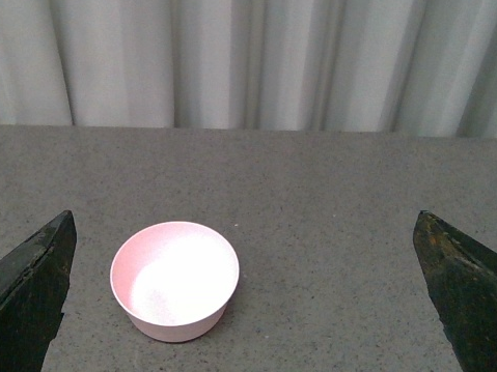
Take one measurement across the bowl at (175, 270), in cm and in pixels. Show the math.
Actual size ≈ 12.1 cm
Edges: (144, 333), (199, 224)
Size in the image = √((199 - 144)² + (333 - 224)²) = 122 px
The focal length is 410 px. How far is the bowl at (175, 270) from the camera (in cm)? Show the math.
Depth = focal length · actual size / size in the image = 410 · 12.1 / 122 = 40.7 cm
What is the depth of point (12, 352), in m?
0.074
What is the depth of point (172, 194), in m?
0.562
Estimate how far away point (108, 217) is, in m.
0.525
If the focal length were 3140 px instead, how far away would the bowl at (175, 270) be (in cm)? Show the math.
Depth = focal length · actual size / size in the image = 3140 · 12.1 / 122 = 311.4 cm
